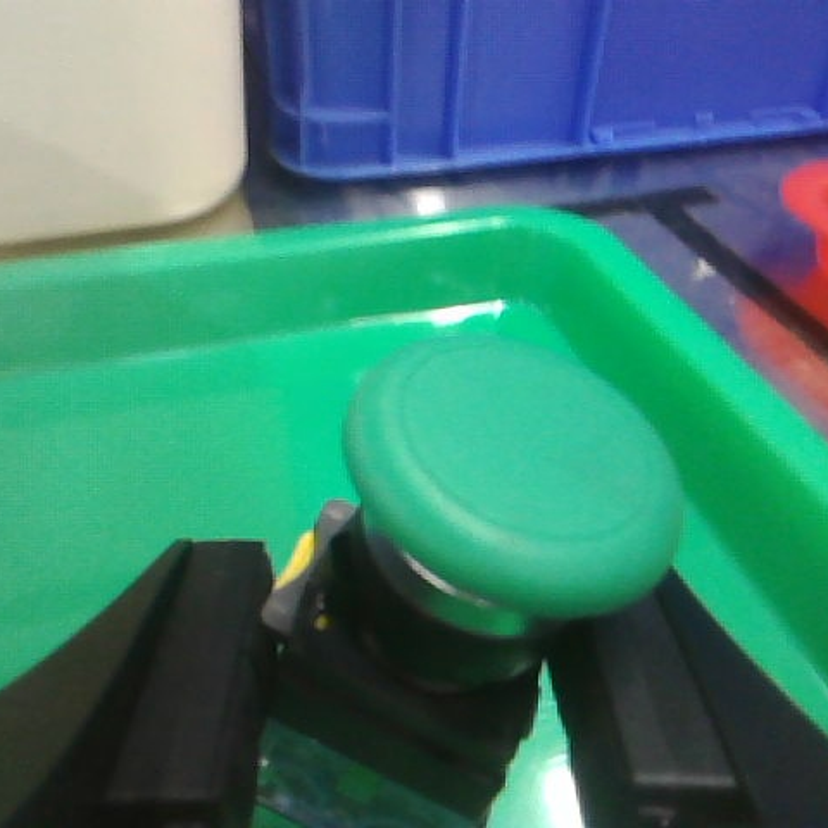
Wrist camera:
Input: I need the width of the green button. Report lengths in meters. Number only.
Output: 0.04
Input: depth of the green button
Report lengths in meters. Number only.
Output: 0.09
